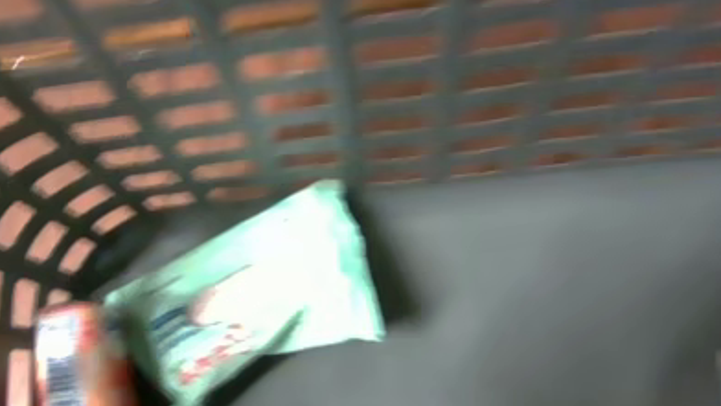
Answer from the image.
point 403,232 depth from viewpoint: 293 mm
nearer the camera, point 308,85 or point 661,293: point 308,85
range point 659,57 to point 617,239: 103 mm
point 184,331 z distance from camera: 250 mm
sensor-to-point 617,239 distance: 288 mm
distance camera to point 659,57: 212 mm
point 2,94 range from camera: 187 mm
